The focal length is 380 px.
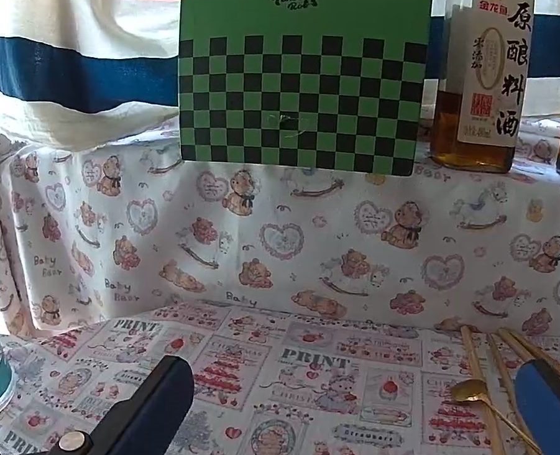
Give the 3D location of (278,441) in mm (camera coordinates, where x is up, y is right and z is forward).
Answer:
(-135, -6, 215)

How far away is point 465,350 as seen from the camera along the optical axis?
28.6 centimetres

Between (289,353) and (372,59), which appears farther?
(289,353)

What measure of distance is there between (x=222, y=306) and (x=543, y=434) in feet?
1.03

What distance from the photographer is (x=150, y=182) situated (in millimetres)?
325

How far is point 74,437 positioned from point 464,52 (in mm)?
304

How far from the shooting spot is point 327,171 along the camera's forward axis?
0.28 meters

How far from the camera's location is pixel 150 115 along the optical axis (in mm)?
365

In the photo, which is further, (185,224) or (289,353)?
(185,224)

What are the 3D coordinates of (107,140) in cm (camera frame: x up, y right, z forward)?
(8.7, -17.6, 34.9)

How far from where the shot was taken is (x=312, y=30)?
22.5 centimetres

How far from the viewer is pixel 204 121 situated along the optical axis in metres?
0.27

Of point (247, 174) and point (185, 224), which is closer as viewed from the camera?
point (247, 174)

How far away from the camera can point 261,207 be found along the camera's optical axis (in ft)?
1.00

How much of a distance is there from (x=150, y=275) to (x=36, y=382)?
15.5 centimetres

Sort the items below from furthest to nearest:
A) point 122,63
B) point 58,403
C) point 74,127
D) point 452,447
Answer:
point 74,127 → point 122,63 → point 58,403 → point 452,447

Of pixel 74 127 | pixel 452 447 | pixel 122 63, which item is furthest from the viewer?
pixel 74 127

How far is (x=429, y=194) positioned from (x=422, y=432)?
17.4 centimetres

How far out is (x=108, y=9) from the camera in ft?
0.96

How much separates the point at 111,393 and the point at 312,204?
215mm

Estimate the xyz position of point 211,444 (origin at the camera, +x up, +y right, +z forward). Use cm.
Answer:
(-13.5, -4.9, 21.3)

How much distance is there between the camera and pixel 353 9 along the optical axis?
0.697 feet

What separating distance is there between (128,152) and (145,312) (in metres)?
0.15
